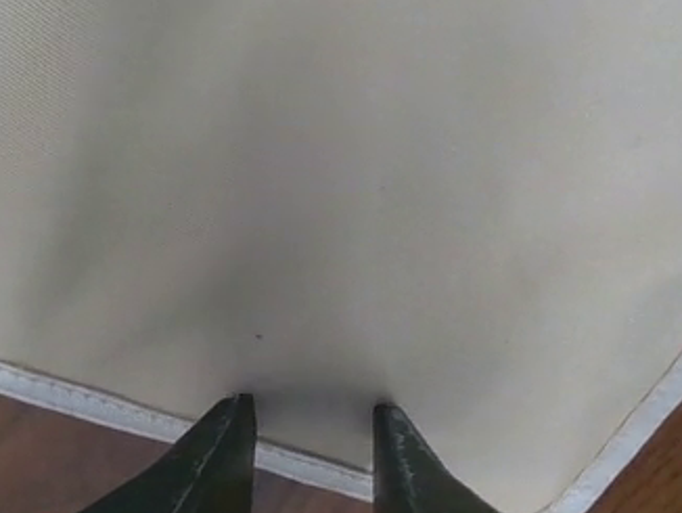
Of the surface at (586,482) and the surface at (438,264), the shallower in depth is the surface at (438,264).
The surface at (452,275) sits 0.138 m from the camera.
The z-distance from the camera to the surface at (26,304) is 0.138 m.
